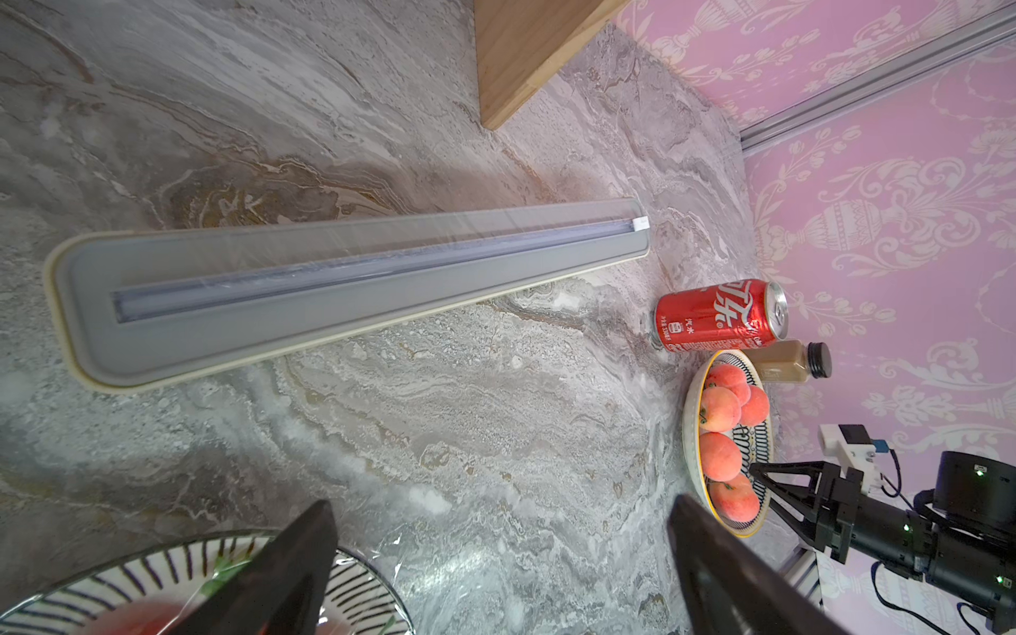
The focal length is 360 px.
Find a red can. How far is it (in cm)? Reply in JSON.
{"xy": [715, 316], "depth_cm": 36.0}
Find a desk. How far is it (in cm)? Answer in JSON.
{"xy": [494, 413], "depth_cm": 27.5}
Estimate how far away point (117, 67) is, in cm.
17.4
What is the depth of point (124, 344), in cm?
12.1
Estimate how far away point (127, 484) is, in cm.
15.9
